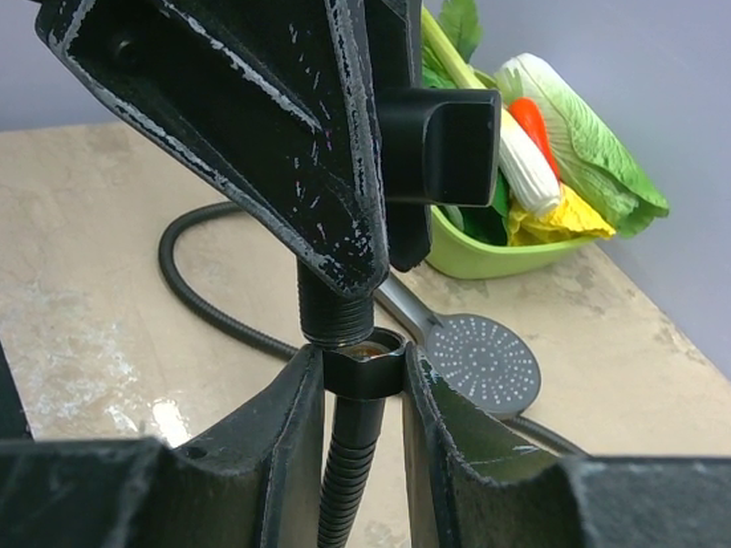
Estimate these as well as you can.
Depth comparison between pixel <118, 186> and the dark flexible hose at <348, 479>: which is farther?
pixel <118, 186>

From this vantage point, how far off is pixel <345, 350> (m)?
0.135

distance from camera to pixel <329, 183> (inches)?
4.4

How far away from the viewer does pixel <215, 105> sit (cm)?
11.4

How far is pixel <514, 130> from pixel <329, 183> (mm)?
504

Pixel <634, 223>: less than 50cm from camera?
No.

